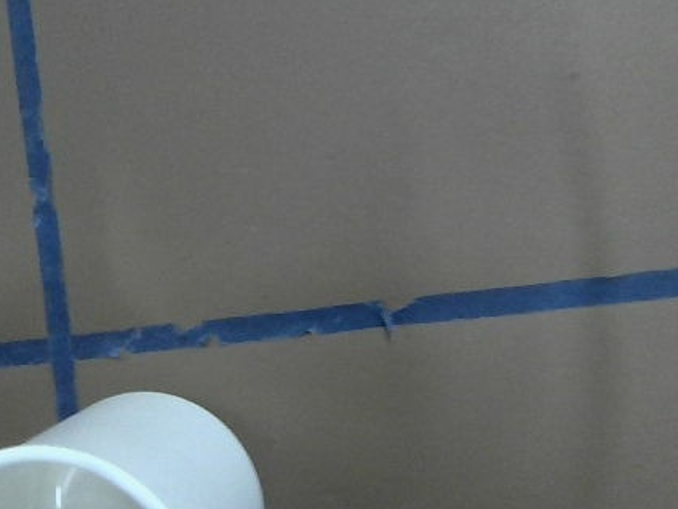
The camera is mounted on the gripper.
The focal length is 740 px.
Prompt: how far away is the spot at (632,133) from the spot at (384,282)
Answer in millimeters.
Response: 99 millimetres

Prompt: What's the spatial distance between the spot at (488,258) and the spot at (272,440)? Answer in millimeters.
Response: 103 millimetres

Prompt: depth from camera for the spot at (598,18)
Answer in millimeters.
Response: 258 millimetres

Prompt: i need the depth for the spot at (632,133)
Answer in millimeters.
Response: 259 millimetres

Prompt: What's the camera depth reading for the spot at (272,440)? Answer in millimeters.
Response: 276 millimetres

